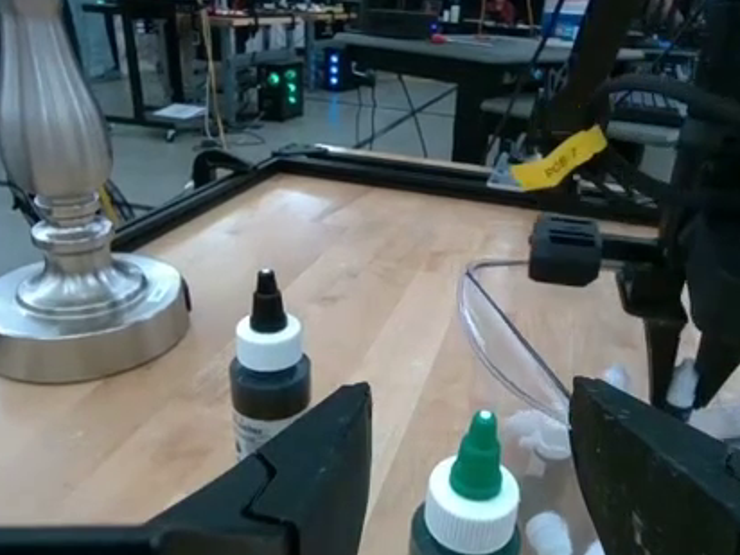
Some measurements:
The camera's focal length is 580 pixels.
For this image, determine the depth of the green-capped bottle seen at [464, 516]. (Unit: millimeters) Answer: 155 millimeters
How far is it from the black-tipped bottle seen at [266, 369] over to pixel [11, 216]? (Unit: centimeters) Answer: 280.7 centimeters
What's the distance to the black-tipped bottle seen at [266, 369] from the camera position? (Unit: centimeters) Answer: 24.1 centimeters
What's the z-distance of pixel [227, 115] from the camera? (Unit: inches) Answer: 142.9 inches
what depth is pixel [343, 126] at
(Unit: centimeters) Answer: 371.0 centimeters
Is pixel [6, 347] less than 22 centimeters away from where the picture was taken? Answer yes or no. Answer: no
